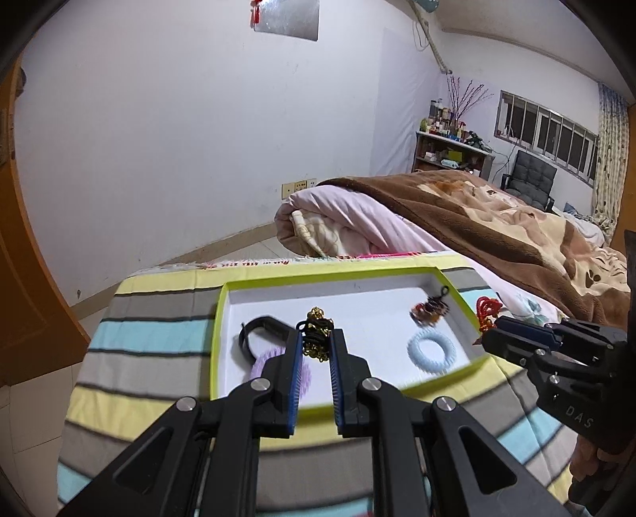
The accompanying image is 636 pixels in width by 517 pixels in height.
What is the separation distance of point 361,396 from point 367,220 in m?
0.498

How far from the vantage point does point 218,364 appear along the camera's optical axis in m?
0.193

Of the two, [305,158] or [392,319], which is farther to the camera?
[305,158]

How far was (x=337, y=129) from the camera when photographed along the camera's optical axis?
1340mm

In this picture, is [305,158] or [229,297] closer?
[229,297]

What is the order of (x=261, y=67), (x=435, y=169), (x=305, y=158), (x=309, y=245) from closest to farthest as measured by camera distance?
(x=309, y=245), (x=261, y=67), (x=305, y=158), (x=435, y=169)

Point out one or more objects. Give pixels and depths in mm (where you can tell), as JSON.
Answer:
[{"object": "brown beaded charm", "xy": [431, 307], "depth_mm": 265}, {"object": "lime-green tray", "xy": [377, 311], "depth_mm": 283}, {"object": "pale blue hair tie", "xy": [432, 350]}]

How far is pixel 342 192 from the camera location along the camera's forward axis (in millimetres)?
596

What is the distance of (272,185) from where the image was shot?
4.154 ft

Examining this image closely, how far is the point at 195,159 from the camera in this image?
917mm

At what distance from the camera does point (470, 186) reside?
1023 millimetres

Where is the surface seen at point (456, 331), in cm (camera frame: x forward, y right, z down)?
(25.8, 17.5, 7.1)

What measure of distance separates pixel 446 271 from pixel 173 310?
401 millimetres

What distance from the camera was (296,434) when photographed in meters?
0.168

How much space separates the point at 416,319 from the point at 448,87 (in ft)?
8.989

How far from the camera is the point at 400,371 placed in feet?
0.716

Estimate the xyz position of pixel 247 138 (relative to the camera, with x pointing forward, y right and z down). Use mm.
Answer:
(1027, -324, -651)

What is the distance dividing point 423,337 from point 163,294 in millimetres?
332
